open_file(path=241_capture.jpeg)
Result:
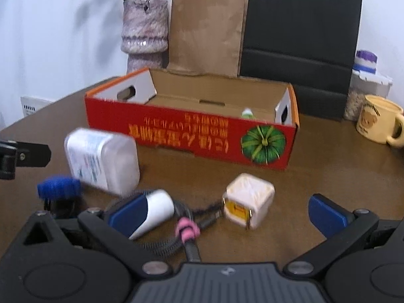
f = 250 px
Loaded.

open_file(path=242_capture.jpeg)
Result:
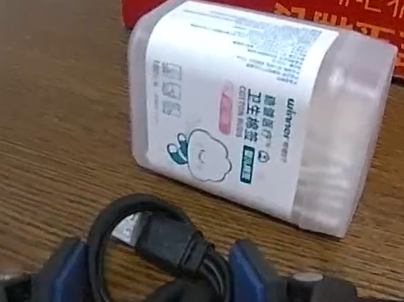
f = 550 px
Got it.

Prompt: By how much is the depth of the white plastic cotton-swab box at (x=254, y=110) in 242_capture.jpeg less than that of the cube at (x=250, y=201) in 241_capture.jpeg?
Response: 2.5 inches

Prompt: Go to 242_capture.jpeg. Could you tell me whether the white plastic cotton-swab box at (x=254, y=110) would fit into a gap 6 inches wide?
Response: yep

